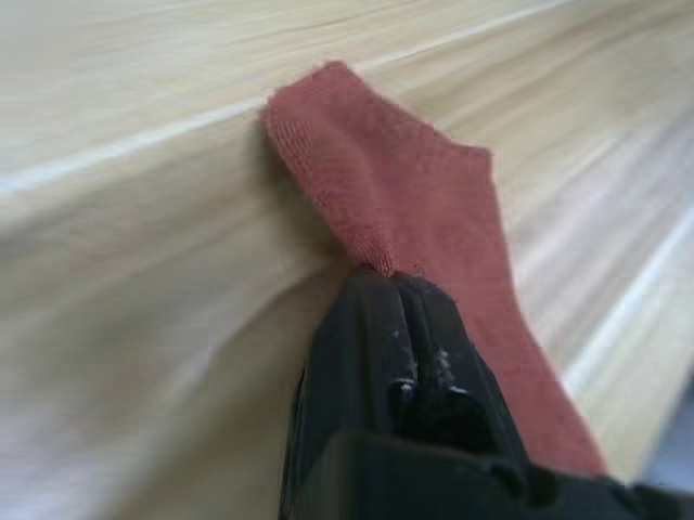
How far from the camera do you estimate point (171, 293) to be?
10.9 cm

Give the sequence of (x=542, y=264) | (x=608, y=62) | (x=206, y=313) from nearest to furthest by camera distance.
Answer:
(x=206, y=313) → (x=542, y=264) → (x=608, y=62)

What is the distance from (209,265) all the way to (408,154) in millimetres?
67

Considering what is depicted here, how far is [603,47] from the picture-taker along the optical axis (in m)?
0.24

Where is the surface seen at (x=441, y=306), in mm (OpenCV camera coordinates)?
(17, 8, 76)

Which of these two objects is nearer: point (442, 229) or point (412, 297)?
point (412, 297)

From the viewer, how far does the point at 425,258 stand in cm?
11.8

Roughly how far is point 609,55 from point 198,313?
0.26m

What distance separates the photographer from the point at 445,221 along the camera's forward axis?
5.07 inches

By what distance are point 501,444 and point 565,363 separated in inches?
4.24

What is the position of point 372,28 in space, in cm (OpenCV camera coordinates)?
(1.1, -10.1, 18.5)

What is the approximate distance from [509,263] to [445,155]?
4.4cm

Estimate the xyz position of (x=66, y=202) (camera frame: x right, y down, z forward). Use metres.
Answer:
(-0.072, -0.015, 0.108)

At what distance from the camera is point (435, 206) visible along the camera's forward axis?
12.9 cm

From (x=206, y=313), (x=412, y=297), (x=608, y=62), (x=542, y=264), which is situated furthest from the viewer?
(x=608, y=62)

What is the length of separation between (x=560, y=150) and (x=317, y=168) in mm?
137

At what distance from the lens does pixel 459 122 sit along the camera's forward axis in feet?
0.59

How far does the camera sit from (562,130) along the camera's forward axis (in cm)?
19.8

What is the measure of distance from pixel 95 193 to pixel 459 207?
4.11 inches

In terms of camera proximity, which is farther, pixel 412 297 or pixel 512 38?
pixel 512 38

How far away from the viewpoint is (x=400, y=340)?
0.218 feet

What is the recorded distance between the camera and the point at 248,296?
0.375 ft
